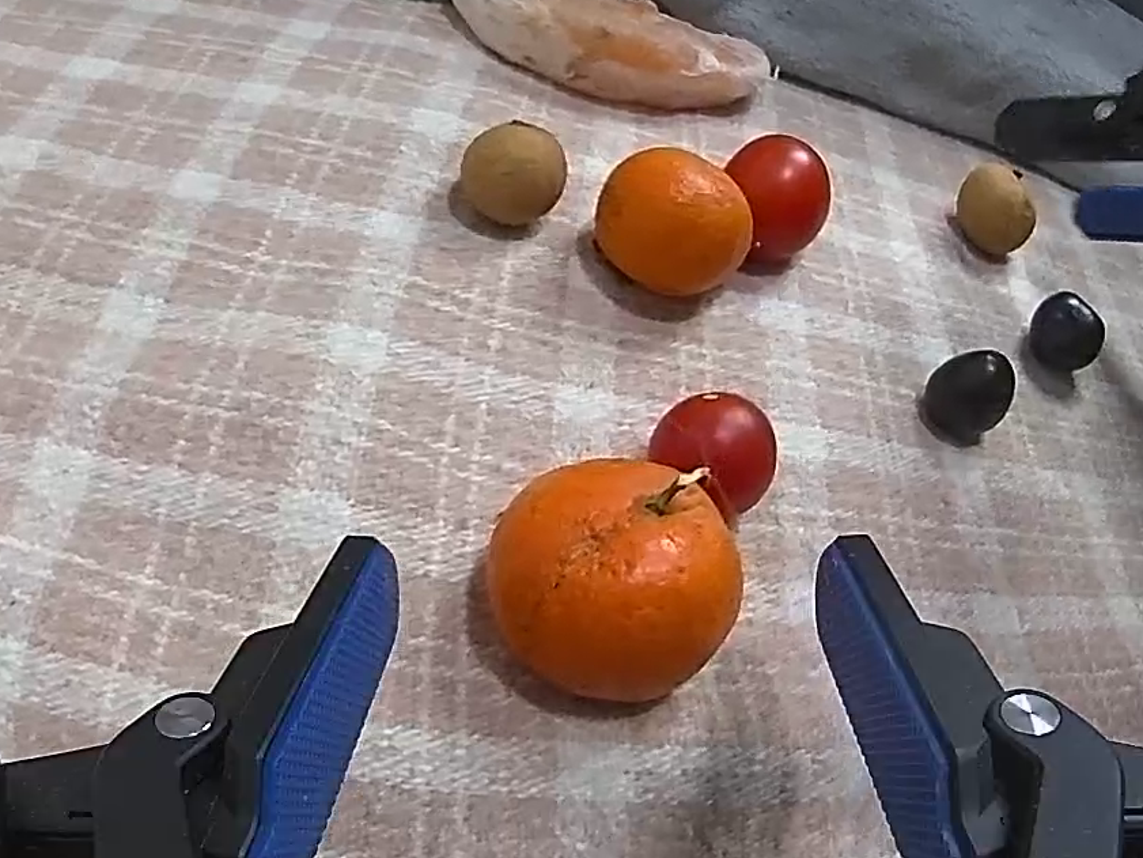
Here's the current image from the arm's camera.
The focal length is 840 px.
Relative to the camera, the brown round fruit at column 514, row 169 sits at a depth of 18.5 cm.
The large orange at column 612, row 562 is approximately 3.9 cm in width.
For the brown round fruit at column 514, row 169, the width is 2.4 cm.
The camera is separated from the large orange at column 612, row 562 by 11.7 cm.
